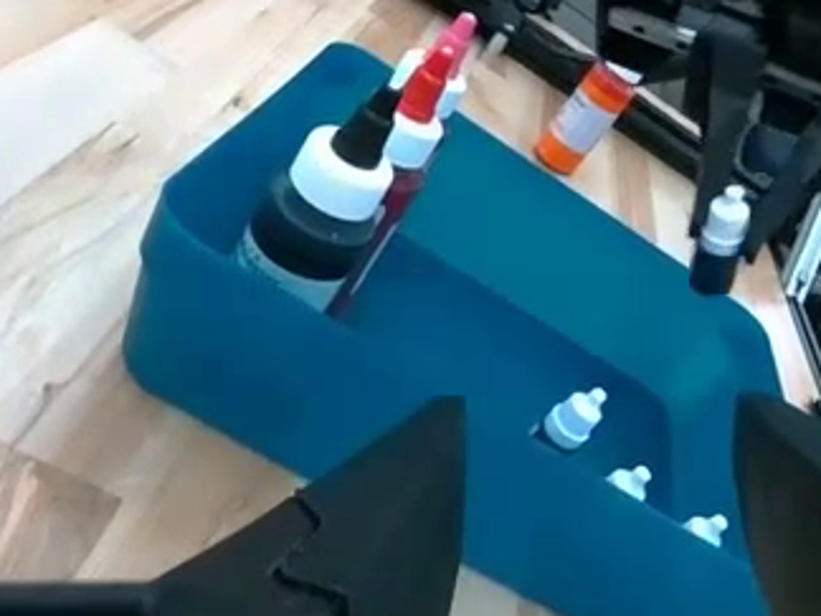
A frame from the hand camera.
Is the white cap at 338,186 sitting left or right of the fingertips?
left
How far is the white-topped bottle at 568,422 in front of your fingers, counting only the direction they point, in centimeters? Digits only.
18.7
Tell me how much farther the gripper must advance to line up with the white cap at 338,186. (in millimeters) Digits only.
135
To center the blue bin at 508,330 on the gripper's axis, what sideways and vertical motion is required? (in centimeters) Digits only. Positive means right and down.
(-2.4, 10.4)
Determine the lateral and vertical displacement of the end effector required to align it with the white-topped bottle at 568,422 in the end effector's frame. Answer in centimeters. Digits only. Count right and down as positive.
(0.3, 10.1)
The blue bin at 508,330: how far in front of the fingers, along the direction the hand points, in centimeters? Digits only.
28.4
